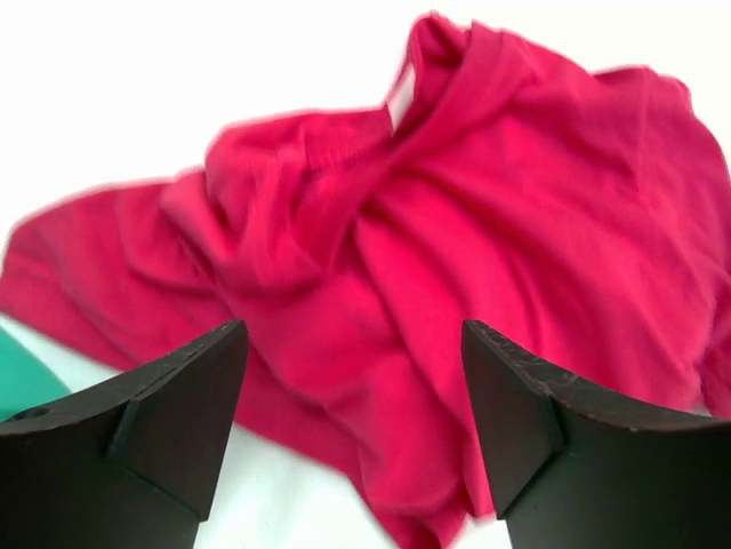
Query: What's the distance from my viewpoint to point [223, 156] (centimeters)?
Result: 21.5 cm.
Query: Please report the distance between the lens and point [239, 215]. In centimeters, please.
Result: 21.3 cm.
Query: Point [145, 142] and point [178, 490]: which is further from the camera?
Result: Point [145, 142].
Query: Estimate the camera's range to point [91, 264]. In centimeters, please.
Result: 25.2 cm.
